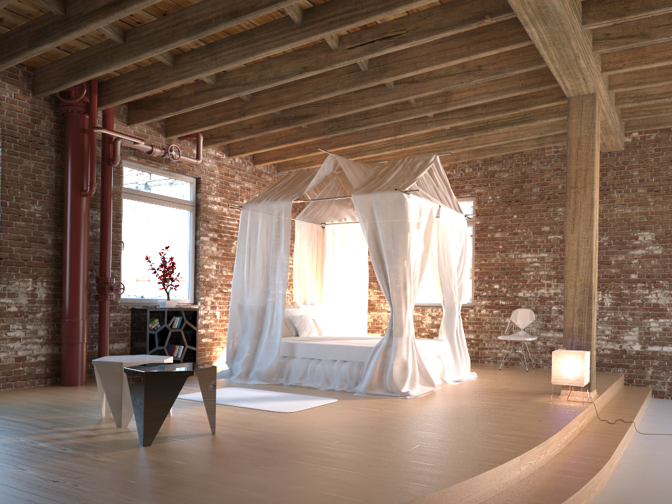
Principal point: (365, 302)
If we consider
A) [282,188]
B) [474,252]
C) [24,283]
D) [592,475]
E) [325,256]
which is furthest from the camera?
[474,252]

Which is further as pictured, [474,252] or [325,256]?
[474,252]

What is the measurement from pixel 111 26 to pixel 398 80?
9.85 ft

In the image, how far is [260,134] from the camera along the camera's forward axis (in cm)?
764

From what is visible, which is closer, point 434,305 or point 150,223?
point 150,223

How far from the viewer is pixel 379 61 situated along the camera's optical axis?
6.06 m

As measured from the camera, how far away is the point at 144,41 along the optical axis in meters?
5.27

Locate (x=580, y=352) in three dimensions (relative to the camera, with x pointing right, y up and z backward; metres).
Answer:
(2.10, -0.49, -5.63)

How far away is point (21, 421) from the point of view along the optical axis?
4.45 meters

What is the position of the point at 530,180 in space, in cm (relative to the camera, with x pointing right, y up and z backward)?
(252, 185, -882)

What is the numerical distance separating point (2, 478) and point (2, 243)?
368 centimetres

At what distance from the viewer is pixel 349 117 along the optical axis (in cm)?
762

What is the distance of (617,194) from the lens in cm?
821

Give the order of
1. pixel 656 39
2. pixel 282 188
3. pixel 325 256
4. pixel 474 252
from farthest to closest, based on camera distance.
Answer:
1. pixel 474 252
2. pixel 325 256
3. pixel 282 188
4. pixel 656 39

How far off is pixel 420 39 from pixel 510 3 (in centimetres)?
118

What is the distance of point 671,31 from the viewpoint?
5.23 m

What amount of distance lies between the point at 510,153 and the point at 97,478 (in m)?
7.65

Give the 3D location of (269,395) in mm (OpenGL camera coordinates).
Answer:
(-951, -934, -5794)

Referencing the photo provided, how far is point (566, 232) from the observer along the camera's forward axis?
19.7 feet

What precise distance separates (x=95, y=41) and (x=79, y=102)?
2.91 feet

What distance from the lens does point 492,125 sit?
786 cm

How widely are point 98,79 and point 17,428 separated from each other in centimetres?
406

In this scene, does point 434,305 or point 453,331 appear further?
point 434,305
